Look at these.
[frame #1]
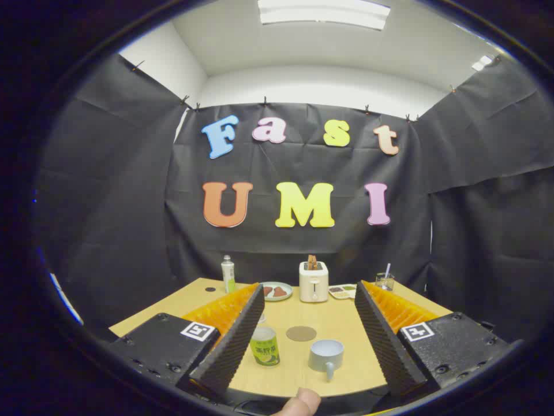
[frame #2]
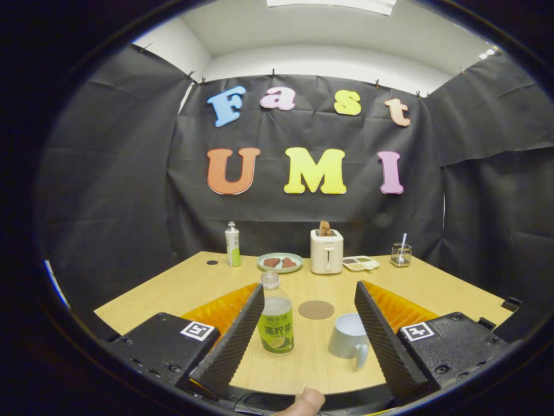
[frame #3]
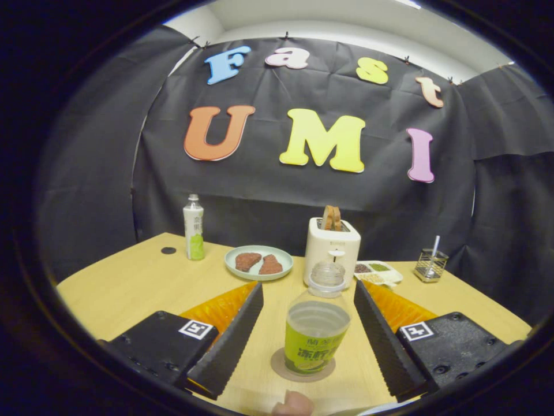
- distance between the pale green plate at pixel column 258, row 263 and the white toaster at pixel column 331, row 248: 24.0 cm
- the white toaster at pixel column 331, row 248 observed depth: 38.2 cm
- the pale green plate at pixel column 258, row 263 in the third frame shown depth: 52.5 cm
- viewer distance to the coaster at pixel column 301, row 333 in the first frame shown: 43.6 cm
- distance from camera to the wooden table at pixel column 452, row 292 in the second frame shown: 30.8 cm
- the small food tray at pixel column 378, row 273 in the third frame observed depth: 46.2 cm
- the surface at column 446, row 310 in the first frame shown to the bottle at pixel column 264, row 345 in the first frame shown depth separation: 8.5 cm
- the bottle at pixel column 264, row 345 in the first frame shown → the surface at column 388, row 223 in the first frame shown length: 106.2 cm
